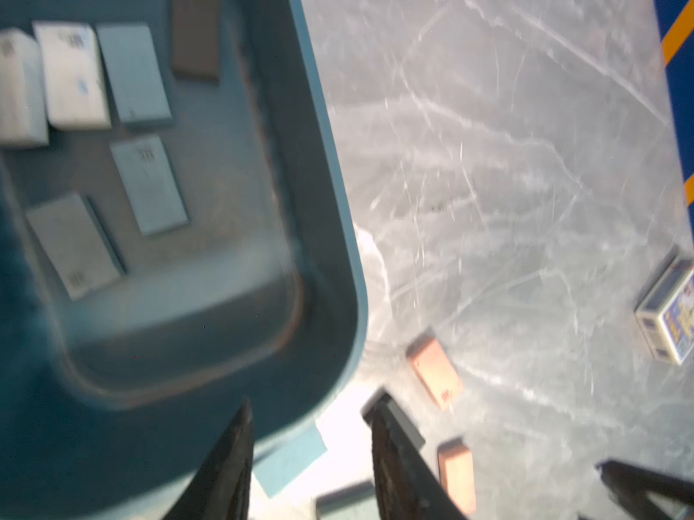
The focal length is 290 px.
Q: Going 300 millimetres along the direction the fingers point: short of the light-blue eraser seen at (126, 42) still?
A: No.
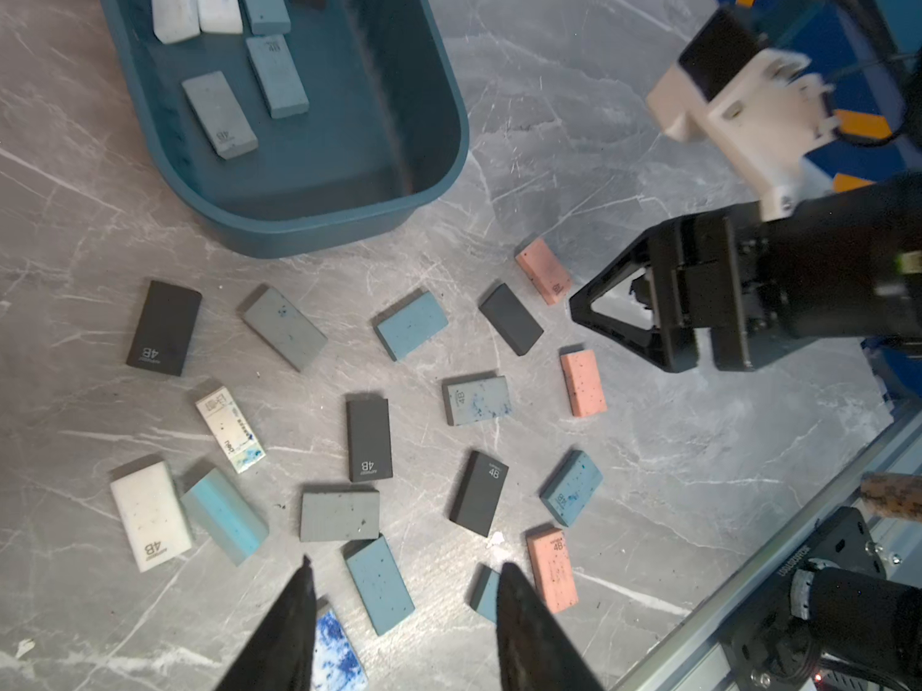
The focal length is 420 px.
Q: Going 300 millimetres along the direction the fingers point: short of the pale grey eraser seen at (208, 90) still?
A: No.
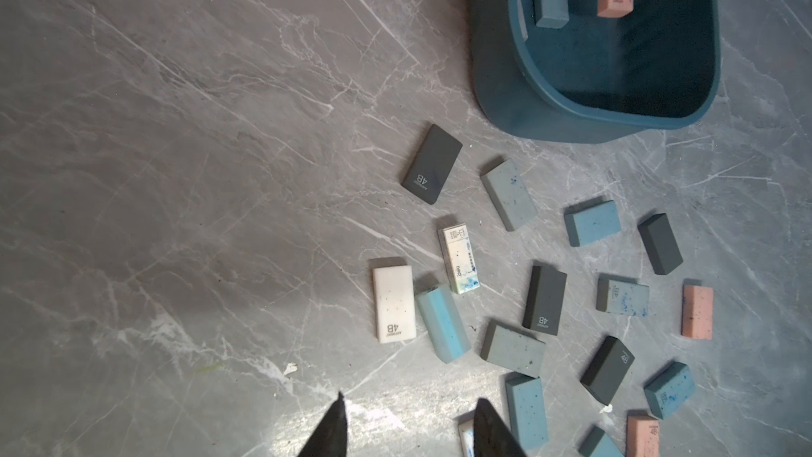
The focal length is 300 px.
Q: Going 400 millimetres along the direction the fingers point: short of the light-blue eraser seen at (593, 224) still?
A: No.
